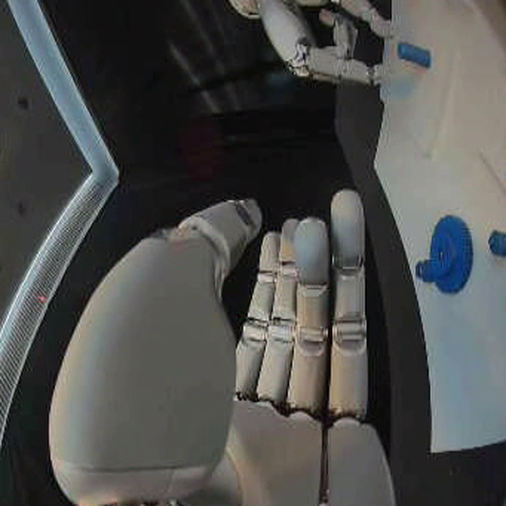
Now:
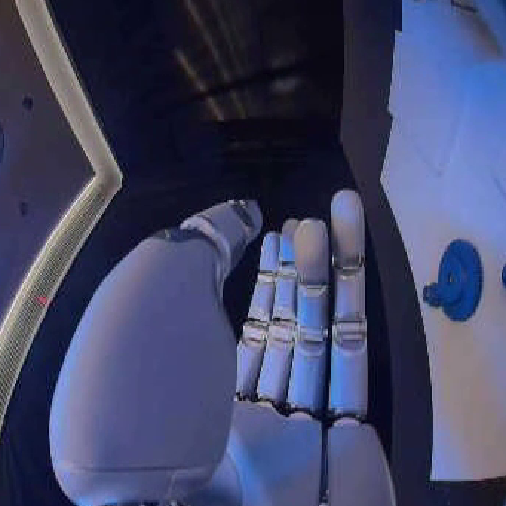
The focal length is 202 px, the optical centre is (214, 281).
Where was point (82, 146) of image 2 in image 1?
[78, 144]
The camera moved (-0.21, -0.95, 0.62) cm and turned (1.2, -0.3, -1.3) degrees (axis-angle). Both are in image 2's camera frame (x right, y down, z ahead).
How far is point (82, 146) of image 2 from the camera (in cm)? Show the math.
Match in image 1: (78, 144)
Lens distortion: too large to triangulate
Estimated depth ~ 148.3 cm
